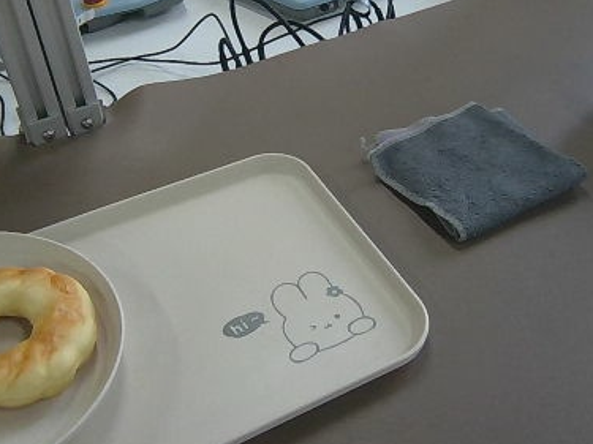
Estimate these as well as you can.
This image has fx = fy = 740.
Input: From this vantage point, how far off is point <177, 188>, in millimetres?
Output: 565 millimetres from the camera.
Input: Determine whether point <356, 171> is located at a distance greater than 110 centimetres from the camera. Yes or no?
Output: no
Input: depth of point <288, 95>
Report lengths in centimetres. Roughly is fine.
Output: About 66 centimetres.
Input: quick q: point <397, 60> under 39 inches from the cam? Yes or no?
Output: yes
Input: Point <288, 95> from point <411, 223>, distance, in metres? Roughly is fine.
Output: The distance is about 0.20 metres.
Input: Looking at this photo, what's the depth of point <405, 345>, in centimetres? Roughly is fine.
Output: Approximately 46 centimetres.
